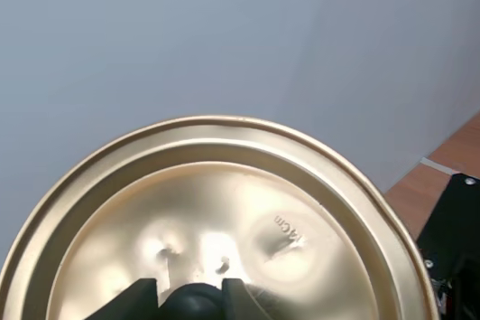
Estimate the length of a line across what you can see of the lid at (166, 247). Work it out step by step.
Real span: about 15.0 cm
Opposite edges: (24, 227), (429, 284)
Apparent span = sqrt((429 - 24)^2 + (284 - 227)^2) = 409 px
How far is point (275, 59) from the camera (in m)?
0.391
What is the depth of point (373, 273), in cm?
12.9
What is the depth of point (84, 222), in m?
0.144
